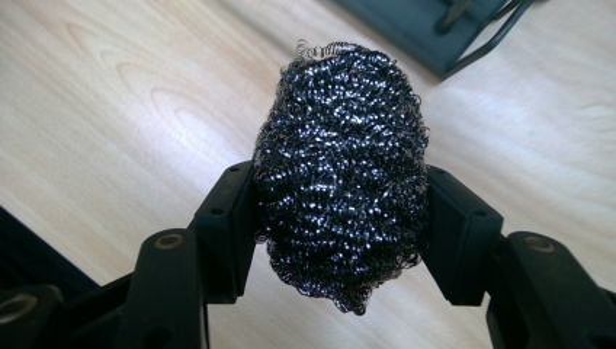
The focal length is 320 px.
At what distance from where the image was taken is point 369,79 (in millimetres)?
77

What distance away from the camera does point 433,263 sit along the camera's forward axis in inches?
3.33

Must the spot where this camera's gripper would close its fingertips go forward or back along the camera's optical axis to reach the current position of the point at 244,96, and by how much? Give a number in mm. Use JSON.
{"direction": "forward", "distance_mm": 92}

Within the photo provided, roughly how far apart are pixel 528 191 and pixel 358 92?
0.167m

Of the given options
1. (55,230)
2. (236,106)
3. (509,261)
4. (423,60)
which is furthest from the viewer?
(55,230)

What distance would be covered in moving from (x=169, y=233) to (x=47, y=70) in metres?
0.230

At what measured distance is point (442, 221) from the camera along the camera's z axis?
0.079 meters

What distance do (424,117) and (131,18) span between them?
0.202 m

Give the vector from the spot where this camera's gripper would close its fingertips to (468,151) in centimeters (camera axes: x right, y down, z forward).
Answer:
(8.9, -2.0, 7.8)

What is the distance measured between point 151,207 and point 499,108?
23.2 cm

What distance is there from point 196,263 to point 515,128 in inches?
7.73

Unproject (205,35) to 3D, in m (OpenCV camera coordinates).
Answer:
(-0.066, -0.090, 0.204)

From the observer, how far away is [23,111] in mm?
225

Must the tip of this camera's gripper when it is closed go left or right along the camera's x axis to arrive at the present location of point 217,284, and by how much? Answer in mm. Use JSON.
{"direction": "left", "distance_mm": 30}

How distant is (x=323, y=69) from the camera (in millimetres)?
78

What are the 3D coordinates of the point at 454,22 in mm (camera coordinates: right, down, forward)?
(78, -80, 166)

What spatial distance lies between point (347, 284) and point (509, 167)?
0.534 feet

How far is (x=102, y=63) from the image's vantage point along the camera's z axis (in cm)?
21.5

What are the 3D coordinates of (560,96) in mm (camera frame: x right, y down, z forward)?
(147, -45, 182)

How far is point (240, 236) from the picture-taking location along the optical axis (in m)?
0.076

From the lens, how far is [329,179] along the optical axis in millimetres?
71

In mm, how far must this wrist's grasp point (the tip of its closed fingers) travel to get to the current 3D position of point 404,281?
120

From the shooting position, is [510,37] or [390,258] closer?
[390,258]

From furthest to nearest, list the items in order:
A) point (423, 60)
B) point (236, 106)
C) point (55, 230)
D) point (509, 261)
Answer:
point (55, 230)
point (236, 106)
point (423, 60)
point (509, 261)

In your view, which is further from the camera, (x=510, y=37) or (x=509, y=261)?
(x=510, y=37)

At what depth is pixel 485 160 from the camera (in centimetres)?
19.0
